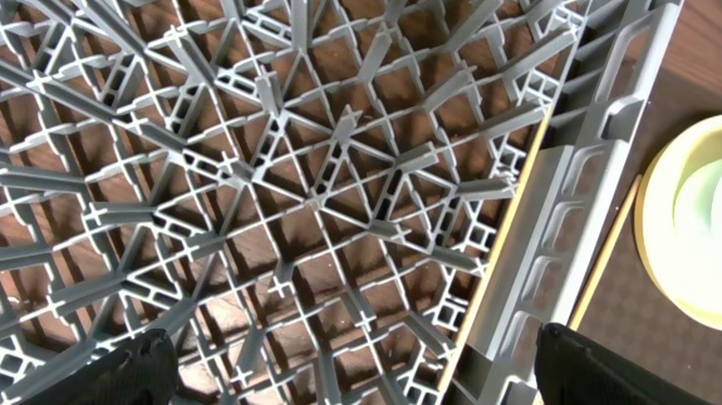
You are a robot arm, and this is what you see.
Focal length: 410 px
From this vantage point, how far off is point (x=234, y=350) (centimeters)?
~30.6 centimeters.
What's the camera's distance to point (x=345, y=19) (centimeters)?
~31.3 centimeters.
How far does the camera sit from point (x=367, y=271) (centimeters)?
~32.1 centimeters.
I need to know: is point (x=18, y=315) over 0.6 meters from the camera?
Nope.
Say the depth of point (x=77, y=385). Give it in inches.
~2.6 inches.
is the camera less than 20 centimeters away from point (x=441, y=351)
Nope.
